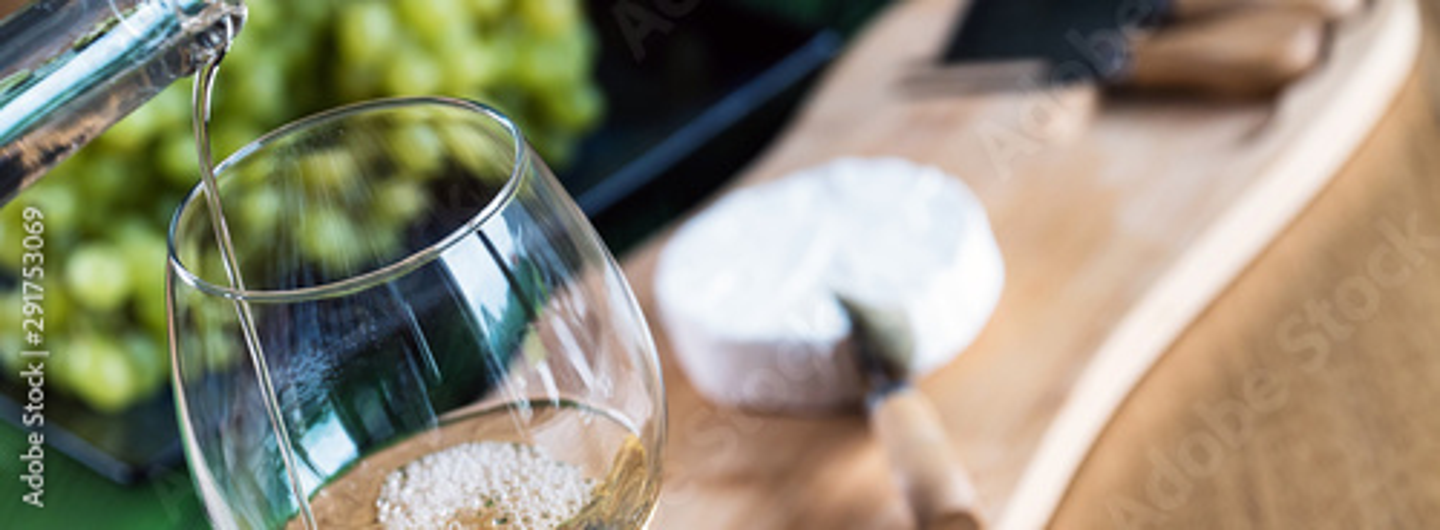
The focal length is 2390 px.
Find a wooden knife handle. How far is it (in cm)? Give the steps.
Location: (1231, 53)
Opposite edges: (1130, 70), (1323, 41)
Apparent size = sqrt((1323 - 1130)^2 + (70 - 41)^2) = 195 px
Physical size ≈ 8.0 cm
Depth = focal length * physical size / apparent size = 2390 * 8.0 / 195 = 98.1 cm
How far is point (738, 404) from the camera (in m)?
0.877
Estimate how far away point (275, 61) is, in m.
0.975
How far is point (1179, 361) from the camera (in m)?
0.881
